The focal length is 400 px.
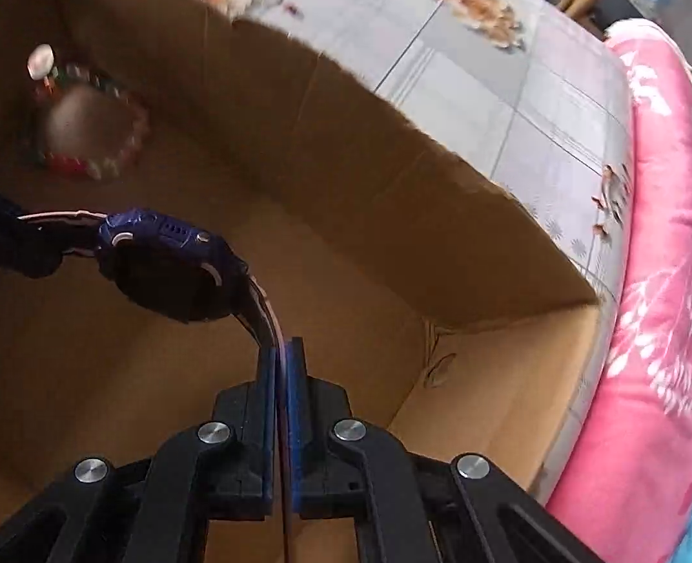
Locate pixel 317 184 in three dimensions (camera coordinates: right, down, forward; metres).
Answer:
(-0.013, -0.045, 0.183)

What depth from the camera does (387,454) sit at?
0.246ft

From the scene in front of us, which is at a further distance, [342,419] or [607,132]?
[607,132]

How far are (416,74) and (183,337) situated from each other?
0.245m

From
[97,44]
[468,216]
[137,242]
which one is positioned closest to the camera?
[137,242]

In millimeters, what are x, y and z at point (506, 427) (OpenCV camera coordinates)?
(58, 51, 126)

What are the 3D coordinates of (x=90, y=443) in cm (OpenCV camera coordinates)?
(-13.0, 9.0, 16.5)

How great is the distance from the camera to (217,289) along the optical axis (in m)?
0.135

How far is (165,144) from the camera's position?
0.201 m

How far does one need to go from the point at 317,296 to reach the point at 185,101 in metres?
0.127

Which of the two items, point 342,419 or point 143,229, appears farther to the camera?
point 143,229

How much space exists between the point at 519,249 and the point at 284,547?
7.16 inches

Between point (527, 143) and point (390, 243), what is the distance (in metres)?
0.186

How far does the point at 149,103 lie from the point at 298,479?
0.222m

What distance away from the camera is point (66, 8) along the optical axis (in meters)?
0.142

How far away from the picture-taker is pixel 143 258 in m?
0.126

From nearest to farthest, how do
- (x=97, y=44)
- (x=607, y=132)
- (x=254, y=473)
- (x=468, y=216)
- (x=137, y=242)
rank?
(x=254, y=473) → (x=137, y=242) → (x=468, y=216) → (x=97, y=44) → (x=607, y=132)

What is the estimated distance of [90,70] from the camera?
189mm

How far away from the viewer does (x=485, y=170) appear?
267 millimetres

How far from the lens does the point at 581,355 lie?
0.118 m

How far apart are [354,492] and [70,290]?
0.606 ft

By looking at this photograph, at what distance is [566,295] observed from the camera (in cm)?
13.8
